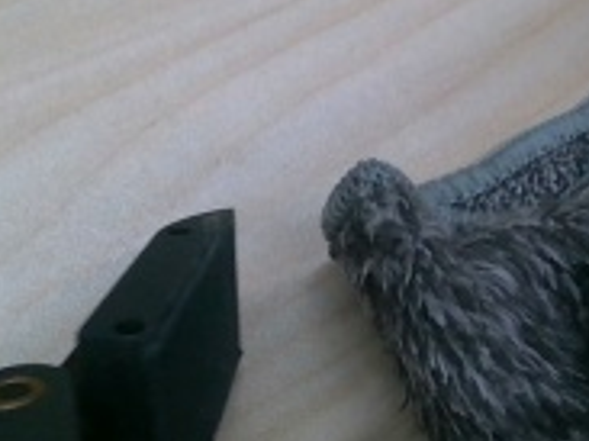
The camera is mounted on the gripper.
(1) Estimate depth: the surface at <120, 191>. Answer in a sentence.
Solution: The distance from the camera to the surface at <120, 191> is 12.2 cm.
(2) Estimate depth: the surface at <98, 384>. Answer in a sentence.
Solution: The distance from the camera to the surface at <98, 384> is 6.9 cm.
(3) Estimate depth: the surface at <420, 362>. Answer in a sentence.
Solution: The distance from the camera to the surface at <420, 362> is 8.9 cm.
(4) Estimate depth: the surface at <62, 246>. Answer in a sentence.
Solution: The distance from the camera to the surface at <62, 246> is 11.7 cm.
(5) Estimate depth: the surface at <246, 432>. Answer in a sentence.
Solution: The distance from the camera to the surface at <246, 432> is 10.8 cm.
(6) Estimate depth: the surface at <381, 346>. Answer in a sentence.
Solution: The distance from the camera to the surface at <381, 346> is 11.5 cm.
